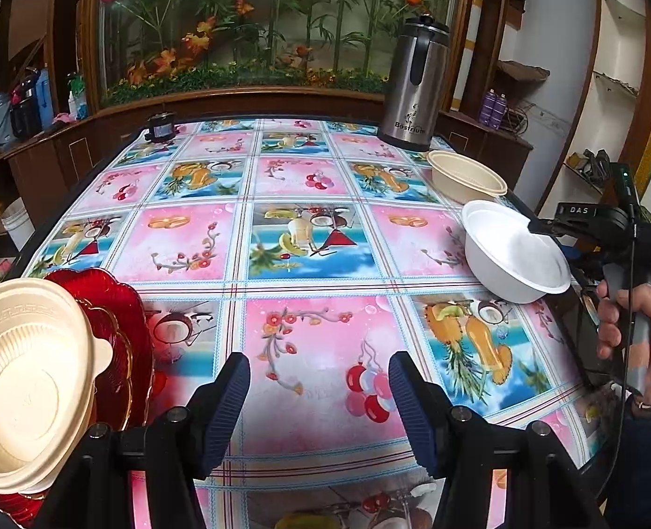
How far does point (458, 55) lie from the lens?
110.5 centimetres

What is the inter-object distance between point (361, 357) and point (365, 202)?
8.97 inches

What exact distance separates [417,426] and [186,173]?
444 mm

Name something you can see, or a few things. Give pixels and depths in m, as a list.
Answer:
- table [310,247]: 0.295 m

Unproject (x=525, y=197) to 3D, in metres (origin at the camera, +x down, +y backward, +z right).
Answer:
(-0.433, -1.444, 1.242)

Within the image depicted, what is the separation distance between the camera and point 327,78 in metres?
1.188

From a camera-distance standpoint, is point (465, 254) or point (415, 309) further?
point (465, 254)

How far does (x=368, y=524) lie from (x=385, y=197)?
14.79 inches

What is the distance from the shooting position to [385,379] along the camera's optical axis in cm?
19.4

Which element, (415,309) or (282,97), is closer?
(415,309)

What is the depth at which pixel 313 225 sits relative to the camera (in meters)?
0.322

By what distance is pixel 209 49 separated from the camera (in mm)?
972

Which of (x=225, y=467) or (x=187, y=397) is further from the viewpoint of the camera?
(x=187, y=397)

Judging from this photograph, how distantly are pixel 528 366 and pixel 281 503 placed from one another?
23.8 centimetres

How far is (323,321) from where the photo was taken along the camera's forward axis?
0.748ft

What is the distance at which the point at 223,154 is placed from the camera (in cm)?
45.7

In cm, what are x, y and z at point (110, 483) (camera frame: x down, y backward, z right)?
(5.3, -4.0, -5.3)

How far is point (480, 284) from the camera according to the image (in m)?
0.286
